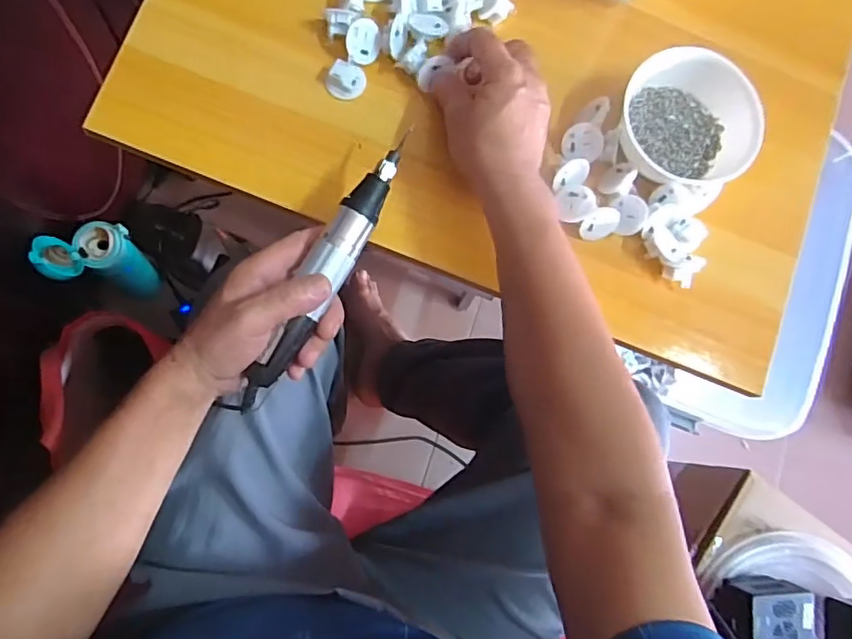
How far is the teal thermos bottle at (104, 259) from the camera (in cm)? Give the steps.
Edge pixels: (27, 255), (161, 280)
Actual size ≈ 18.9 cm
Apparent size = √((161 - 27)² + (280 - 255)²) = 136 px
Focal length ≈ 580 px
Distance from the camera = focal length · actual size / apparent size = 580 · 18.9 / 136 = 80.6 cm
